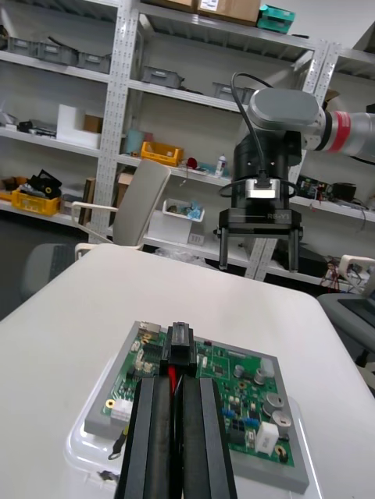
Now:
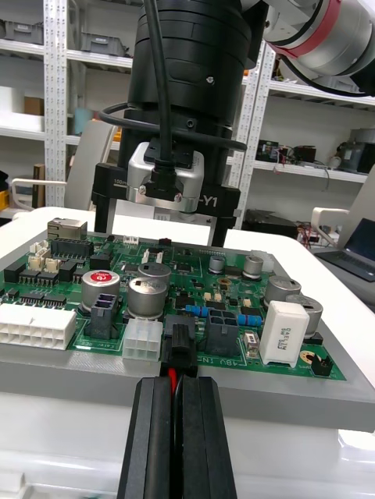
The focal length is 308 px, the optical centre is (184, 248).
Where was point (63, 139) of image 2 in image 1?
[115, 157]
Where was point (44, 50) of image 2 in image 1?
[109, 78]
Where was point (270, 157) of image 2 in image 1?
[308, 194]
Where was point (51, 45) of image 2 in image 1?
[115, 75]
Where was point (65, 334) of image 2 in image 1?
hidden
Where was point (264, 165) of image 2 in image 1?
[301, 201]
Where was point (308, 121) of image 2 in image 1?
[351, 159]
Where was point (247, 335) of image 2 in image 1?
[249, 433]
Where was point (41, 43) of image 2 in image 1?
[107, 72]
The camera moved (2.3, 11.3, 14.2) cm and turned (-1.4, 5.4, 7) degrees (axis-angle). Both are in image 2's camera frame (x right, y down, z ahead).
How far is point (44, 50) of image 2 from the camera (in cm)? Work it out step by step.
Same point in image 1: (109, 78)
Lens distortion: too large to triangulate
Depth: about 222.3 cm
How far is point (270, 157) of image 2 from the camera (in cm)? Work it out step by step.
Same point in image 1: (308, 194)
Lens distortion: small
With the camera's turn undone = (308, 194) rotated by (1.4, -5.4, -7) degrees = (268, 175)
Disparity in y = 175 - 157 = 18 px
Pixels from centre = 175 - 248 = -73 px
Depth = (focal length * move down - pixels from centre * move ahead) / disparity = (308 * 11.3 - (-73) * 14.2) / 18 = (3480.4 - (-1036.6)) / 18 = 4517 / 18 = 250.9 cm
